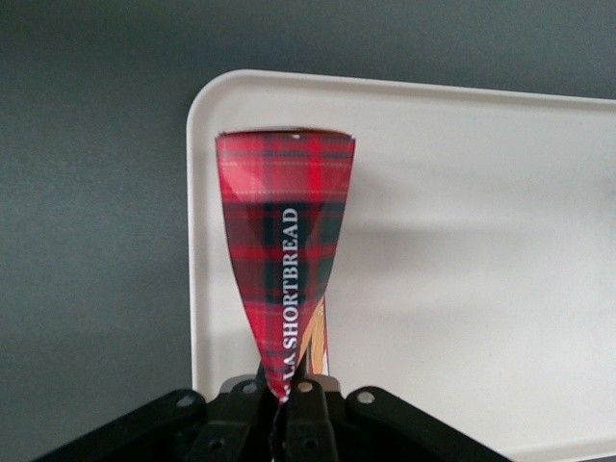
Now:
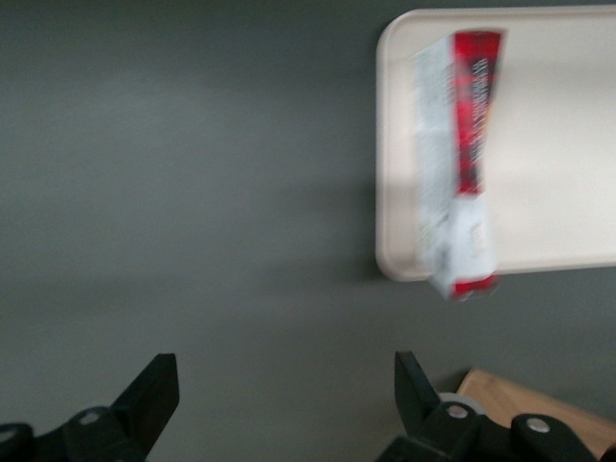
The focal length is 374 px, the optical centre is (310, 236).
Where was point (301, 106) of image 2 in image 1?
[51, 211]
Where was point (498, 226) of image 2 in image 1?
hidden
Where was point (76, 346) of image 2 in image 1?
out of view
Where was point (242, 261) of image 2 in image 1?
out of view
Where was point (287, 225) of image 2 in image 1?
[22, 424]
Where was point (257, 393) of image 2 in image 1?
out of view
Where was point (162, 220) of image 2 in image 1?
out of view
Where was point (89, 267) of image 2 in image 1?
out of view
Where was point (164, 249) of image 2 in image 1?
out of view
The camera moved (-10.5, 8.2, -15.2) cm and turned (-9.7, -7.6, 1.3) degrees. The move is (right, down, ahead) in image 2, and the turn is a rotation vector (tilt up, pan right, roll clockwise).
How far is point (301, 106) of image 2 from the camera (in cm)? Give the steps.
In image 1: (51, 211)
Lens distortion: small
With the camera's turn undone = (51, 211) rotated by (9.7, 7.6, -1.3) degrees = (113, 156)
Shift in x = 113 - 301 = -188 px
Pixels from centre = 113 - 310 = -197 px
Depth = (focal length × move right - pixels from centre × move ahead) / shift = (374 × (-10.5) - (-197) × (-15.2)) / (-188) = (-3927 - 2994.4) / (-188) = -6921.4 / (-188) = 36.8 cm
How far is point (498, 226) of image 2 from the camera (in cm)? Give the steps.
In image 1: hidden, so can't triangulate
Depth ≈ 41.6 cm
